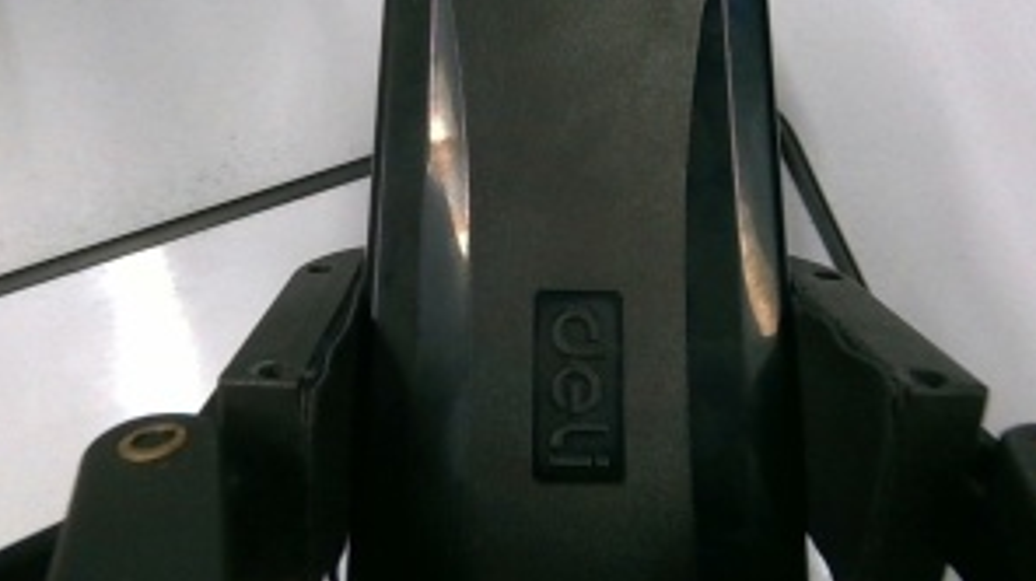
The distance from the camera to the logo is 3.1 inches.
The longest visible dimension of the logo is 0.7 inches.
